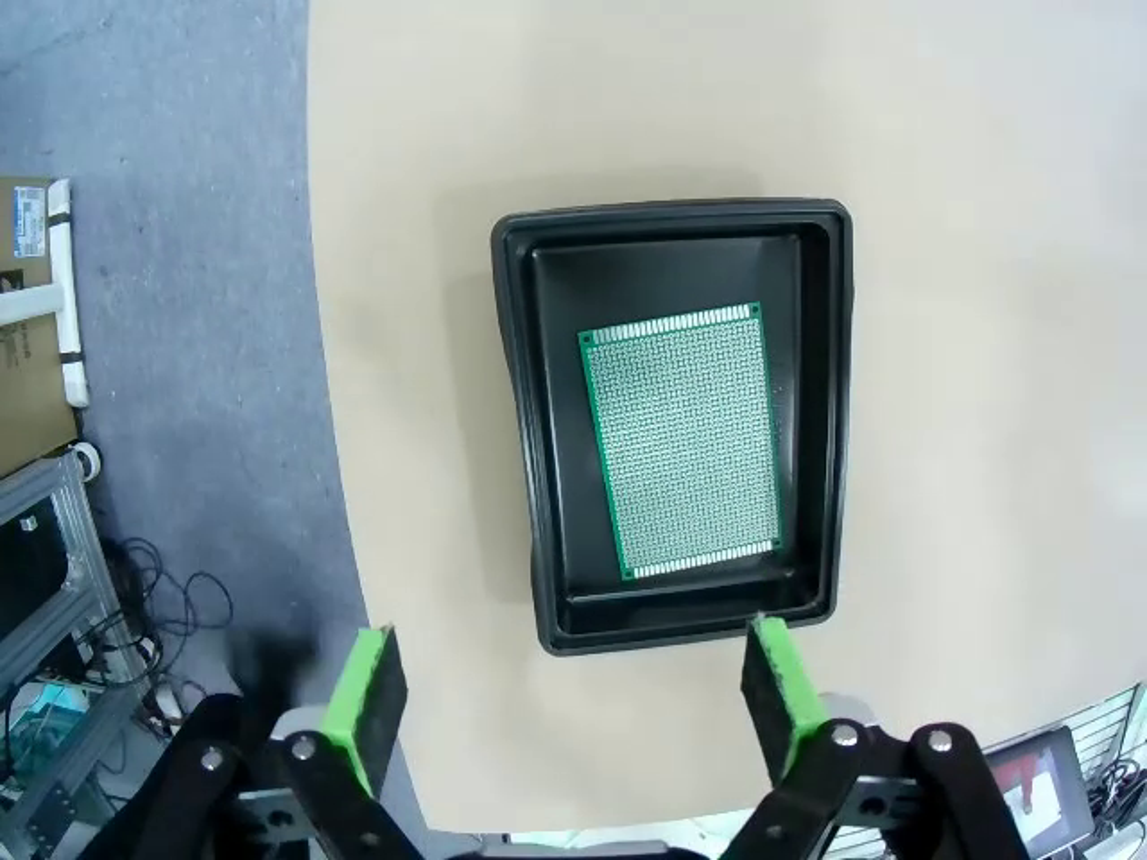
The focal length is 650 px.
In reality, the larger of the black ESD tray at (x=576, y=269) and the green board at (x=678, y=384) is the black ESD tray.
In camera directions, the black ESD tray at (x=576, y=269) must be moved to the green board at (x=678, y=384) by 0.044 metres to the right, 0.046 metres down and 0.018 metres forward.
